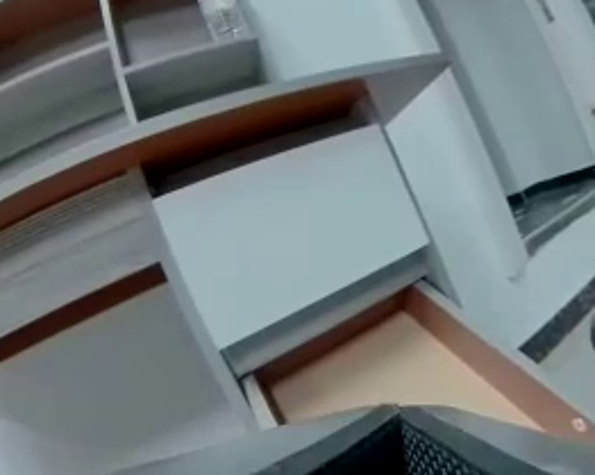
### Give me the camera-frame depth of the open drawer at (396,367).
Looks like 31.3 cm.

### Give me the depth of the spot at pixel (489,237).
Looks like 80.7 cm.

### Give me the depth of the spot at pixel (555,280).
Looks like 84.0 cm.

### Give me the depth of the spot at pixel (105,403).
Looks like 55.8 cm.

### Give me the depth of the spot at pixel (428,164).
Looks like 79.6 cm.

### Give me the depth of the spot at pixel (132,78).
Looks like 56.1 cm.

